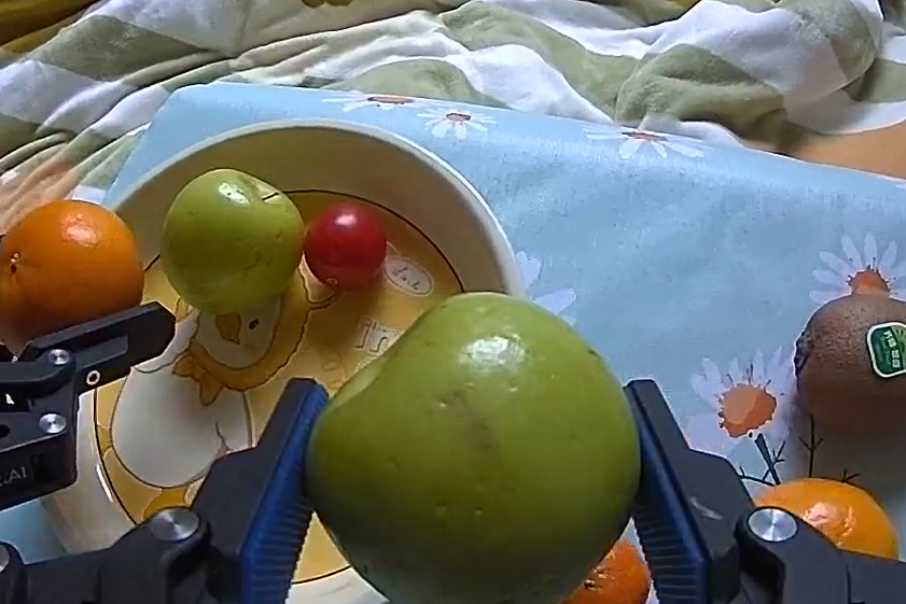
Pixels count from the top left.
Plotting raw top-origin pixel (x, y) centers on a standard y-up chart, which point sits nearer the chart's top, the kiwi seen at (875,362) or the small red fruit seen at (343,240)?

The kiwi.

After trading the spots of the kiwi and the small red fruit seen at (343,240), which way would the small red fruit seen at (343,240) have moved in the picture, left or right?

Right.

If you traced a finger across the picture starting from its right side, would it hit the kiwi after the small red fruit seen at (343,240)?

No.

If pixels are streamed from the bottom row upward, does the kiwi arrive before the small red fruit seen at (343,240)?

Yes.

